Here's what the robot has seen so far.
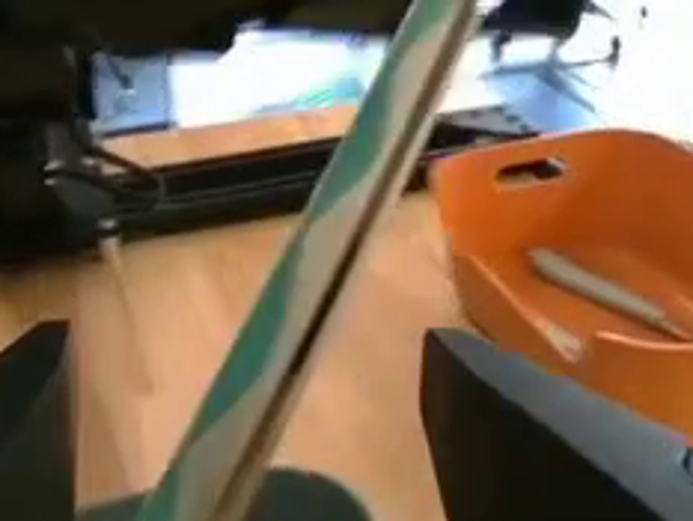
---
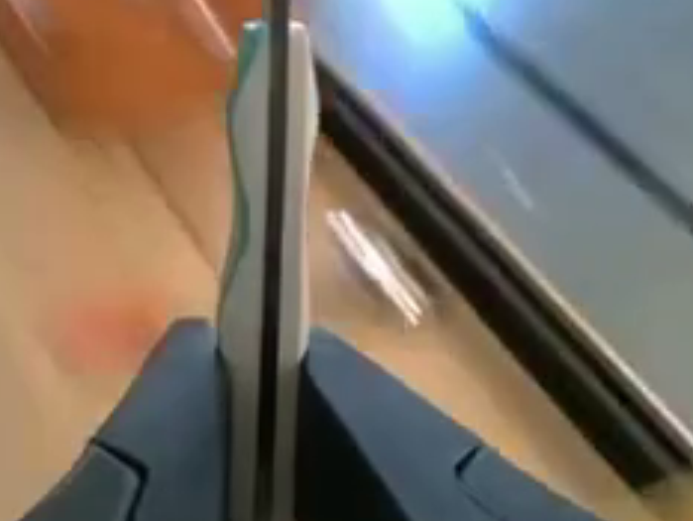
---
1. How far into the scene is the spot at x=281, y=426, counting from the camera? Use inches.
3.6 inches
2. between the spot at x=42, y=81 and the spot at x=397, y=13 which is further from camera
the spot at x=397, y=13
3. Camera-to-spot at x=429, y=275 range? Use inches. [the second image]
17.1 inches
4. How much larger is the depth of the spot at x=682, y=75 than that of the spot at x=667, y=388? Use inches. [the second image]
26.3 inches
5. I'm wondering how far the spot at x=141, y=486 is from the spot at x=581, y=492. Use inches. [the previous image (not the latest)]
15.4 inches
